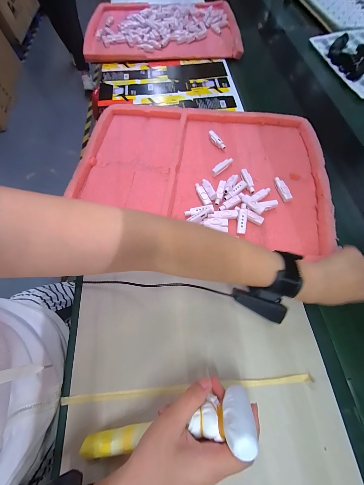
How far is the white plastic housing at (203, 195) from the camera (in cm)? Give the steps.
Edges: (196, 183), (208, 205)
Physical span parallel to the image plane ≈ 5.0 cm
Span in the image = √((208 - 196)² + (205 - 183)²) = 25 px
Focal length ≈ 190 px
Distance from the camera = focal length × physical span / span in the image = 190 × 5.0 / 25 = 38.0 cm
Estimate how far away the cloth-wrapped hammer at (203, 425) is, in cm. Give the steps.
Edges: (81, 445), (258, 448)
Physical span parallel to the image plane ≈ 20.3 cm
Span in the image = √((258 - 81)² + (448 - 445)²) = 177 px
Distance from the camera = focal length × physical span / span in the image = 190 × 20.3 / 177 = 21.8 cm
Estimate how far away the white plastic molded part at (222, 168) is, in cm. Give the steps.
Edges: (212, 174), (232, 159)
Physical span parallel to the image plane ≈ 5.6 cm
Span in the image = √((232 - 212)² + (174 - 159)²) = 25 px
Distance from the camera = focal length × physical span / span in the image = 190 × 5.6 / 25 = 42.6 cm
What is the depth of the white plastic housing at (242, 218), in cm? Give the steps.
Edges: (243, 203), (241, 234)
Physical span parallel to the image plane ≈ 5.8 cm
Span in the image = √((243 - 241)² + (234 - 203)²) = 31 px
Distance from the camera = focal length × physical span / span in the image = 190 × 5.8 / 31 = 35.5 cm
